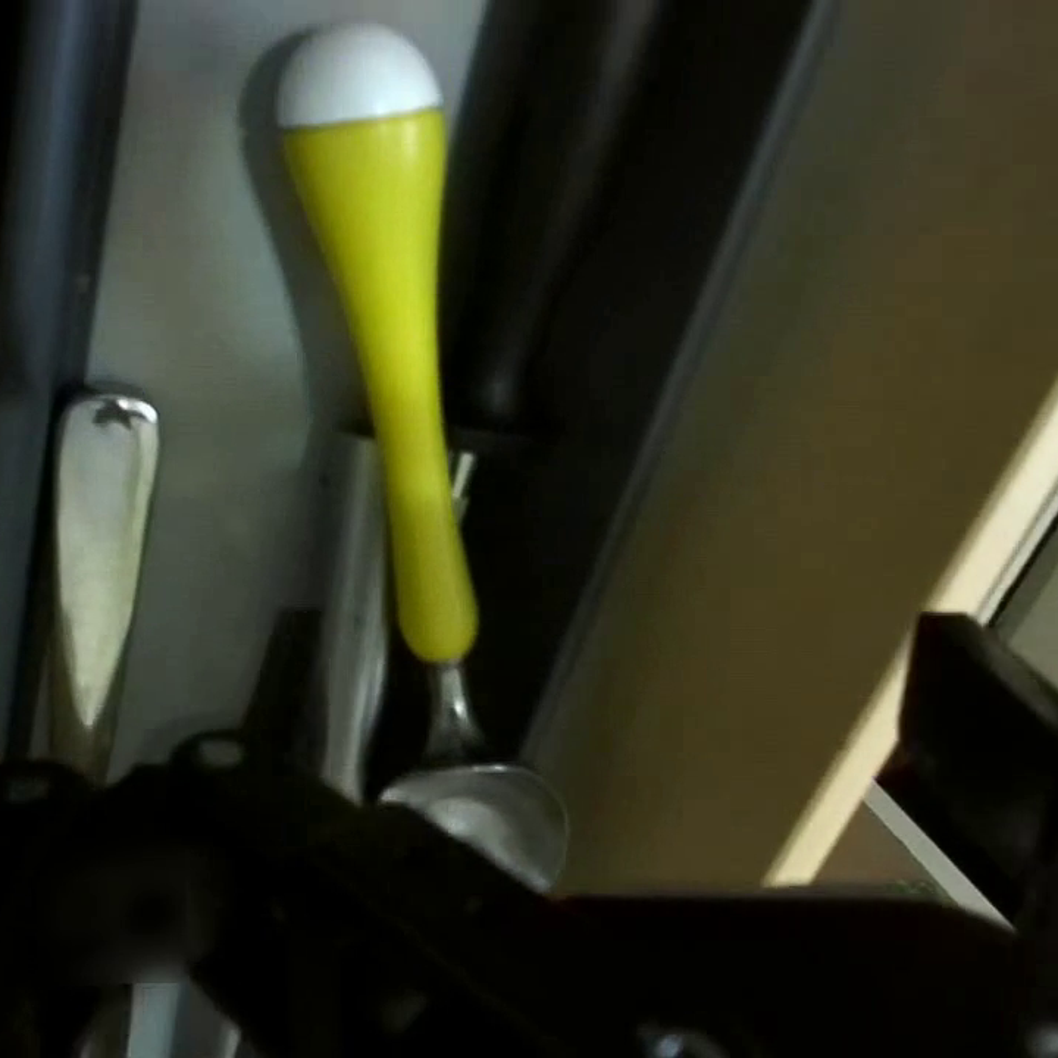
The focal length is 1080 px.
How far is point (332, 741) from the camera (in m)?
0.223
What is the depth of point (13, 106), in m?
0.155
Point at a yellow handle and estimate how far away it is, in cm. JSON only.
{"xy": [365, 163], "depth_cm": 17.3}
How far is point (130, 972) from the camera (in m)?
0.116
